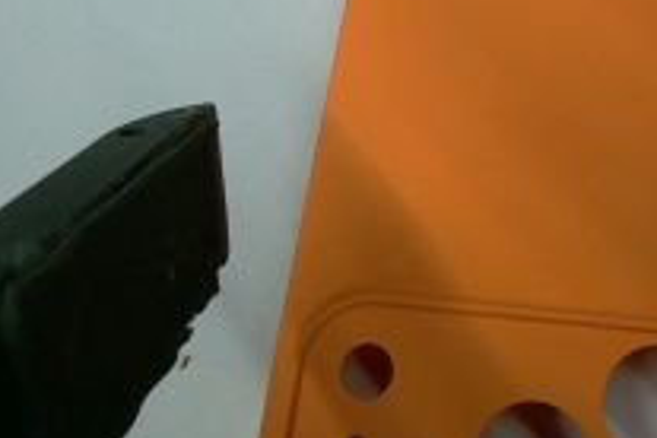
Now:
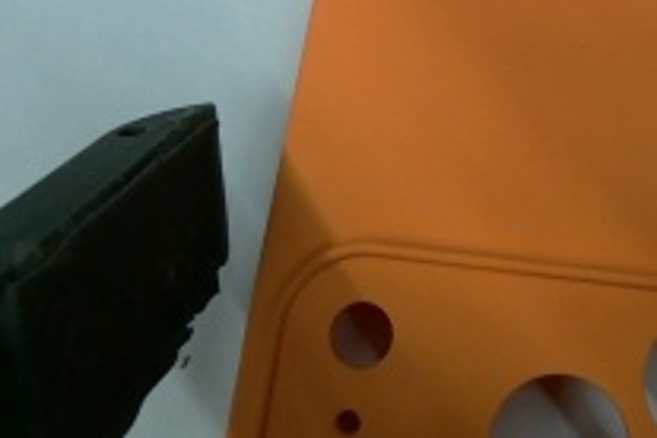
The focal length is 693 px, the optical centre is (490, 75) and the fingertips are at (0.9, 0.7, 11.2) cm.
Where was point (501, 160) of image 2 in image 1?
[486, 214]
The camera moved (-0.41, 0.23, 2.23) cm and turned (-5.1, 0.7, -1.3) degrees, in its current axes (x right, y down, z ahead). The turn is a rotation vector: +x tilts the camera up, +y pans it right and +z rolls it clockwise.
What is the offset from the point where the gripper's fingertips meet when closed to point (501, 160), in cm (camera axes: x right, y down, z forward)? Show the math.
Same point in image 1: (486, 214)
Lens distortion: small
Corrected for the turn = (486, 214) rotated by (5.1, -0.7, 1.3) degrees = (475, 151)
Shift in x = 475 − 501 = -26 px
Pixels from centre = 475 − 490 = -15 px
Depth = (focal length × move right − pixels from centre × move ahead) / shift = (693 × (-0.41) − (-15) × 2.23) / (-26) = (-284.13 − (-33.45)) / (-26) = -250.68 / (-26) = 9.6 cm
Right of the camera = (x − centre x) × depth / focal length = (501 − 490) × 9.6 / 693 = 0.2 cm
Down from the camera = (y − centre y) × depth / focal length = (160 − 75) × 9.6 / 693 = 1.2 cm
From the fingertips = (right, down, depth) − fingertips = (0.2, 1.2, 9.6) − (0.9, 0.7, 11.2) = (-0.7, 0.5, -1.6) cm
Between the fingers? yes
